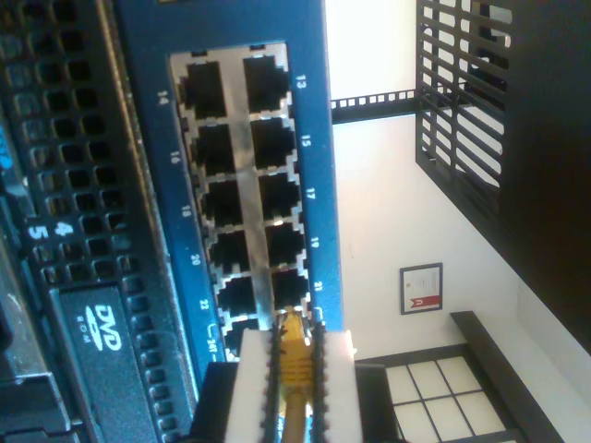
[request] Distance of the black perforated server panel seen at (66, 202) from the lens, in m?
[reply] 0.121 m
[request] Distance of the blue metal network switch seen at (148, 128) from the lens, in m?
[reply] 0.126 m
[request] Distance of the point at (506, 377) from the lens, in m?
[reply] 3.743 m
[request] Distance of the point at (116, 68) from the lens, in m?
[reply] 0.112 m
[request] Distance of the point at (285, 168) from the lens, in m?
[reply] 0.137 m
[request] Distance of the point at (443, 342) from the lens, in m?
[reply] 4.181 m
